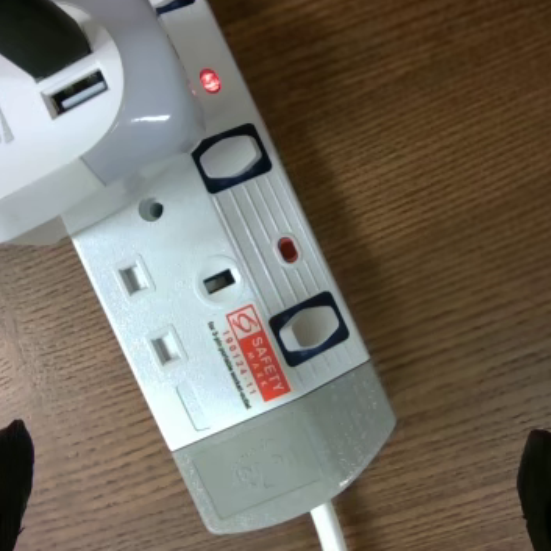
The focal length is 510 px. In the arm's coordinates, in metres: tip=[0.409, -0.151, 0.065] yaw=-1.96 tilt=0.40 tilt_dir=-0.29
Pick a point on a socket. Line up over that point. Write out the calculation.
Socket: pixel (234, 302)
Where the gripper would land: (284, 384)
Gap right in the picture ≈ -0.015 m
Gap up in the picture ≈ 0.023 m
Picture right, in the arm's axes = (cos(yaw), sin(yaw)) = (cos(-1.96), sin(-1.96)) = (-0.379, -0.925)
Picture up, in the arm's axes = (-sin(yaw), cos(yaw)) = (0.925, -0.379)
Move = gap right × picture right + gap up × picture up = -0.015 × (-0.379, -0.925) + 0.023 × (0.925, -0.379) = (0.027, 0.005) m
New position = tip + move = (0.409, -0.151) + (0.027, 0.005) = (0.436, -0.146) m
Distance to move = √(0.027² + 0.005²) = 0.027 m
Lined up to begin with (within 0.02 m)? 0.027 ≥ 0.02, so no
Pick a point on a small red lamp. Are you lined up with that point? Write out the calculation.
Small red lamp: pixel (206, 80)
Where the gripper would land: (284, 384)
Gap right in the picture ≈ -0.023 m
Gap up in the picture ≈ 0.088 m
Picture right, in the arm's axes = (cos(yaw), sin(yaw)) = (cos(-1.96), sin(-1.96)) = (-0.379, -0.925)
Picture up, in the arm's axes = (-sin(yaw), cos(yaw)) = (0.925, -0.379)
Move = gap right × picture right + gap up × picture up = -0.023 × (-0.379, -0.925) + 0.088 × (0.925, -0.379) = (0.090, -0.012) m
New position = tip + move = (0.409, -0.151) + (0.090, -0.012) = (0.499, -0.163) m
Distance to move = √(0.090² + (-0.012)²) = 0.091 m
Lined up (within 0.02 m)? 0.091 ≥ 0.02, so no
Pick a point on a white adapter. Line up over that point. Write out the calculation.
White adapter: pixel (31, 130)
Where the gripper would land: (284, 384)
Gap right in the picture ≈ -0.056 m
Gap up in the picture ≈ 0.065 m
Picture right, in the arm's axes = (cos(yaw), sin(yaw)) = (cos(-1.96), sin(-1.96)) = (-0.379, -0.925)
Picture up, in the arm's axes = (-sin(yaw), cos(yaw)) = (0.925, -0.379)
Move = gap right × picture right + gap up × picture up = -0.056 × (-0.379, -0.925) + 0.065 × (0.925, -0.379) = (0.081, 0.027) m
New position = tip + move = (0.409, -0.151) + (0.081, 0.027) = (0.490, -0.124) m
Distance to move = √(0.081² + 0.027²) = 0.085 m
Lined up to begin with (within 0.02 m)? 0.085 ≥ 0.02, so no
